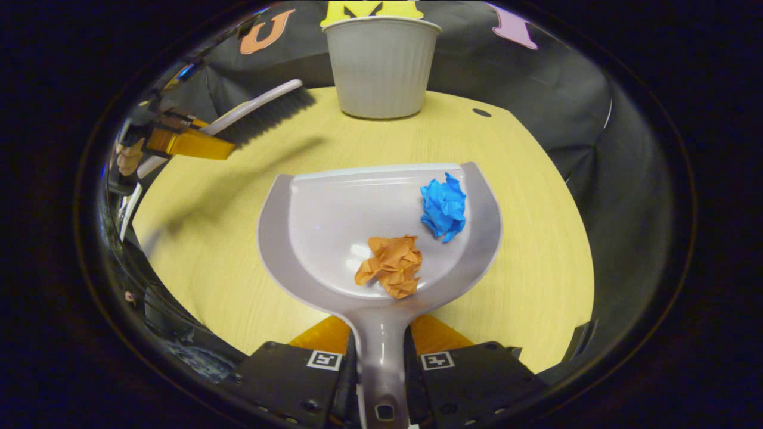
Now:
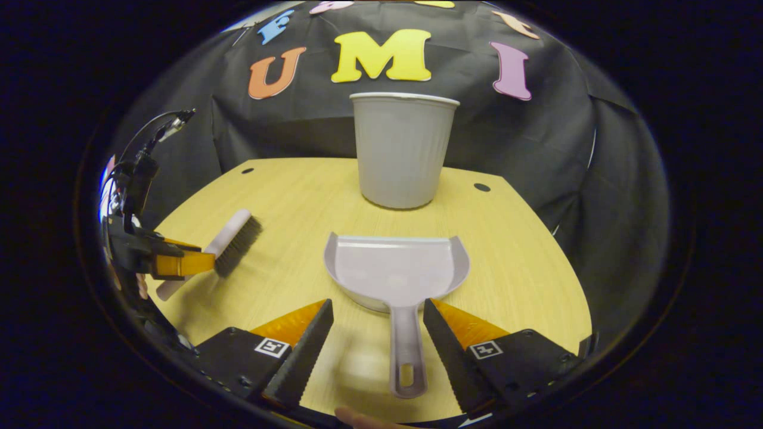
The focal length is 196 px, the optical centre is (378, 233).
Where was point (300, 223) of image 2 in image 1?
[271, 143]
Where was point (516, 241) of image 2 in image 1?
[499, 164]
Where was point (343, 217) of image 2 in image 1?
[310, 133]
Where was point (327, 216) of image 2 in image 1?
[296, 134]
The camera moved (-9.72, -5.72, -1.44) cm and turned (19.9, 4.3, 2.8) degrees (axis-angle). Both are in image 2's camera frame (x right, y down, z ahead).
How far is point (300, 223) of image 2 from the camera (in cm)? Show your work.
Same point in image 1: (271, 143)
Lens distortion: too large to triangulate
Depth by eye ≈ 36.1 cm
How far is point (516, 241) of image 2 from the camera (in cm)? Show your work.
Same point in image 1: (499, 164)
Lens distortion: too large to triangulate
Depth by eye ≈ 31.5 cm
